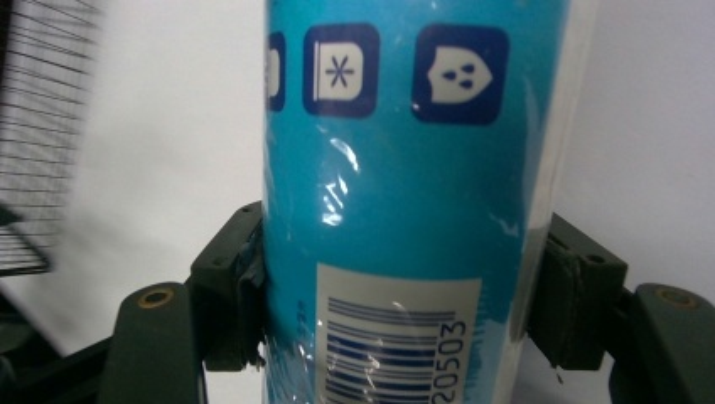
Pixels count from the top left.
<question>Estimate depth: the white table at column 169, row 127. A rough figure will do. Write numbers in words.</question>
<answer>two hundred fifty-one millimetres</answer>
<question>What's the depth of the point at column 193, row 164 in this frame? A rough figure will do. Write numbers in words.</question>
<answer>two hundred thirty-seven millimetres</answer>
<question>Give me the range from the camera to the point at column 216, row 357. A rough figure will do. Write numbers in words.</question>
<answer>seventy-four millimetres</answer>
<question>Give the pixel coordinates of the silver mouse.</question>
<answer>no silver mouse visible</answer>
